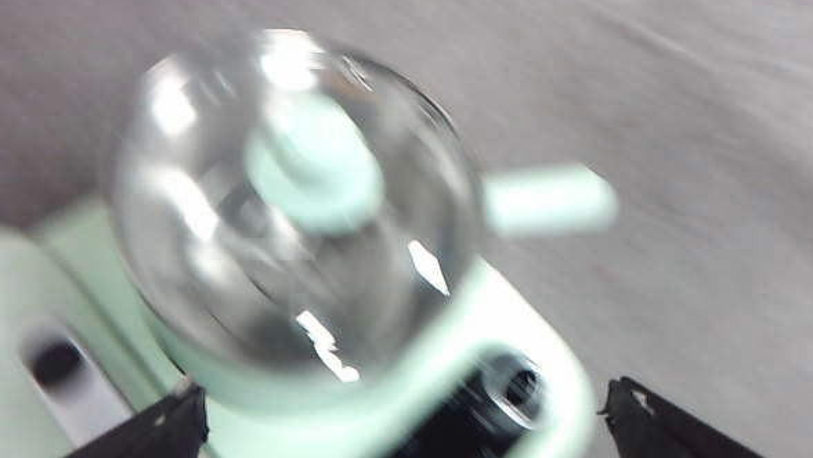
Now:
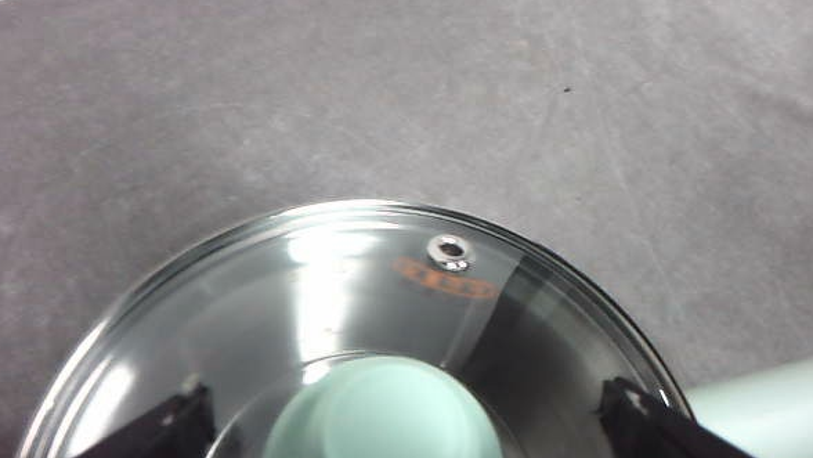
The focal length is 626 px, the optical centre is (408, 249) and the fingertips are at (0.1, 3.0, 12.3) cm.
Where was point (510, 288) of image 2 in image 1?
[391, 103]
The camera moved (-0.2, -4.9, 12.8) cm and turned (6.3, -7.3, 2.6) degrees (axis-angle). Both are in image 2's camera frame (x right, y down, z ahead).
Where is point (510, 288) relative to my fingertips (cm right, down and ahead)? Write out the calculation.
In image 1: (391, 103)
Lens distortion: small
Corrected for the turn = (391, 103) rotated by (-6.3, 7.3, -2.6) degrees = (466, 173)
Disparity in y = 173 − 288 = -115 px
Pixels from centre = 173 − 249 = -76 px
Depth = (focal length × move down − pixels from centre × move ahead) ÷ disparity = (626 × (-4.9) − (-76) × 12.8) ÷ (-115) = (-3067.4 − (-972.8)) ÷ (-115) = -2094.6 ÷ (-115) = 18.2 cm
Right of the camera = (x − centre x) × depth ÷ focal length = (510 − 408) × 18.2 ÷ 626 = 3.0 cm
Down from the camera = (y − centre y) × depth ÷ focal length = (288 − 249) × 18.2 ÷ 626 = 1.1 cm
From the fingertips = (right, down, depth) − fingertips = (3.0, 1.1, 18.2) − (0.1, 3.0, 12.3) = (2.9, -1.9, 5.9) cm
Between the fingers? no
